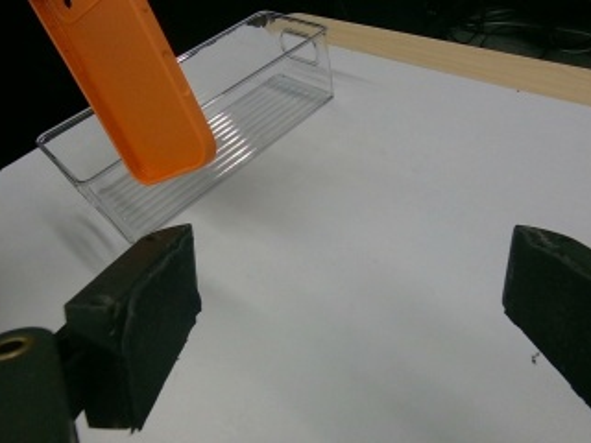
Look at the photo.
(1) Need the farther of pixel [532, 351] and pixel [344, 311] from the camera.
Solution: pixel [344, 311]
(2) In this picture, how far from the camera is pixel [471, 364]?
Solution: 220 millimetres
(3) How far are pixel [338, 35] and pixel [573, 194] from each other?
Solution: 389 millimetres
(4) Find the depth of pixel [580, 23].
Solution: 1554 millimetres
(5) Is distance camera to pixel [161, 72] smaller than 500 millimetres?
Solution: yes
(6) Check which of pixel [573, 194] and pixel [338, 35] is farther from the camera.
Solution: pixel [338, 35]
